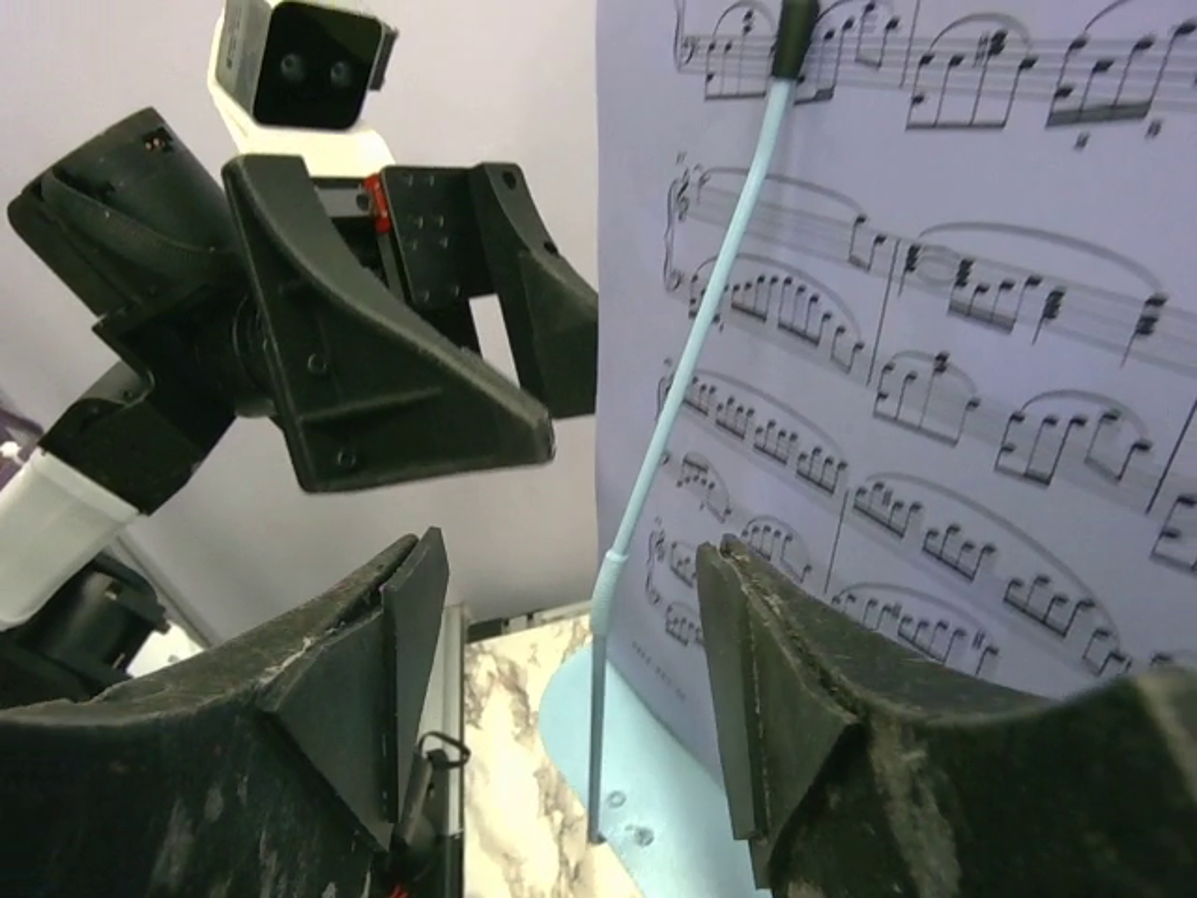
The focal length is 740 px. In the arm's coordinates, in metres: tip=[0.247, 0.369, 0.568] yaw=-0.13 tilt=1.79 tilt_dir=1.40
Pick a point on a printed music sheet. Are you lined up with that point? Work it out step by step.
Printed music sheet: at (941, 393)
Going straight down, the gripper lands at: (644, 794)
Error right in the picture ~ 0.065 m
Error up in the picture ~ -0.011 m (as if seen from straight overhead; perspective puts the point's pixel above the landing spot)
Picture right, in the arm's axes = (cos(yaw), sin(yaw)) = (cos(-0.13), sin(-0.13)) = (0.992, -0.130)
Picture up, in the arm's axes = (-sin(yaw), cos(yaw)) = (0.130, 0.992)
Move = error right * picture right + error up * picture up = 0.065 * (0.992, -0.130) + (-0.011) * (0.130, 0.992) = (0.063, -0.019) m
Goal = tip + move = (0.247, 0.369) + (0.063, -0.019) = (0.310, 0.350) m
Length of the move = sqrt(0.063**2 + (-0.019)**2) = 0.066 m
Lined up (within 0.02 m)? 0.066 >= 0.02, so no
